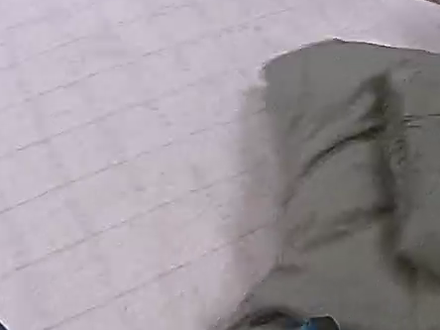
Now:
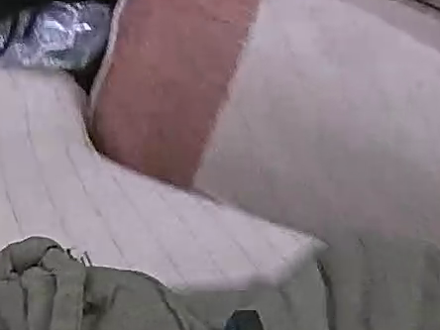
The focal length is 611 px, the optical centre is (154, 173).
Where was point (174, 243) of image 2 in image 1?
[426, 34]
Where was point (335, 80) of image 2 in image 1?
out of view
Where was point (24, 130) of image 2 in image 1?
out of view
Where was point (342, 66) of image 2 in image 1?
out of view
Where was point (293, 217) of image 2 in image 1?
out of view
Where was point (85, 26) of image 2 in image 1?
out of view
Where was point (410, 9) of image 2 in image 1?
out of view
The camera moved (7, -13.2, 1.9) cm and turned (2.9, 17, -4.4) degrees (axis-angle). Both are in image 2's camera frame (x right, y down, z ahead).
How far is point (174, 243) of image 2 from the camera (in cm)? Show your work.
Match in image 1: (426, 34)
Lens distortion: too large to triangulate
Depth ≈ 48.1 cm
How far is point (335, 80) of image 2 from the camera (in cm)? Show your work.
Match in image 1: out of view, so can't triangulate
Depth ≈ 48.7 cm
